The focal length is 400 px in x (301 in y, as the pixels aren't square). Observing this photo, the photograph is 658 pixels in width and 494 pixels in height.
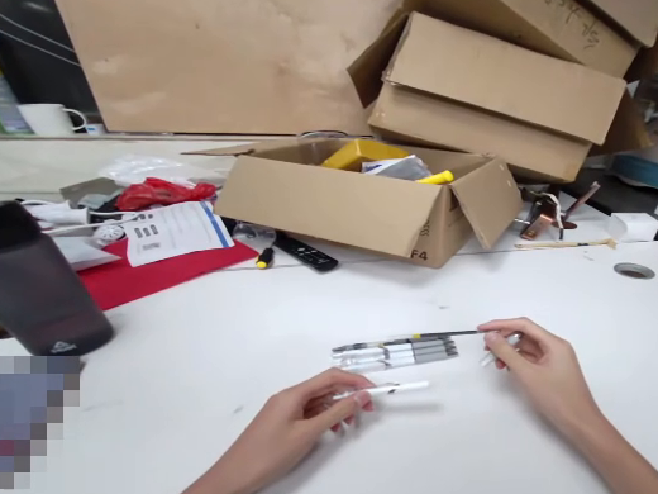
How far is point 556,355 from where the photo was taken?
31.1cm

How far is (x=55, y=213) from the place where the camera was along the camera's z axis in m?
0.84

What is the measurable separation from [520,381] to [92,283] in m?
0.65

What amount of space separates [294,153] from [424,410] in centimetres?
68.1

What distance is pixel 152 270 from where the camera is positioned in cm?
73.2

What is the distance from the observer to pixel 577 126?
679 mm

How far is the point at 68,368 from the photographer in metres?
0.52

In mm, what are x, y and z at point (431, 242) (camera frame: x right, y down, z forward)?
(166, -9, 627)

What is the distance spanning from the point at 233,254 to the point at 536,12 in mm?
777

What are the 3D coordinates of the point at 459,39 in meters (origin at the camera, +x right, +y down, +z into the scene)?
(0.244, -0.514, 0.718)

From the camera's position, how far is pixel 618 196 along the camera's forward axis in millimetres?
854

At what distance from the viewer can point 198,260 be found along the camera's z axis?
0.74m

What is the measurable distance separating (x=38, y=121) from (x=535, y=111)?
116.7 cm

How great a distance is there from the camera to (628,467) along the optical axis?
0.785 ft

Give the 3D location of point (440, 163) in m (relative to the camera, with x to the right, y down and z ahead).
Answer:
(0.247, -0.244, 0.851)

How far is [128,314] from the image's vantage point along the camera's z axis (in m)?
0.62

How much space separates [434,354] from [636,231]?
0.57m
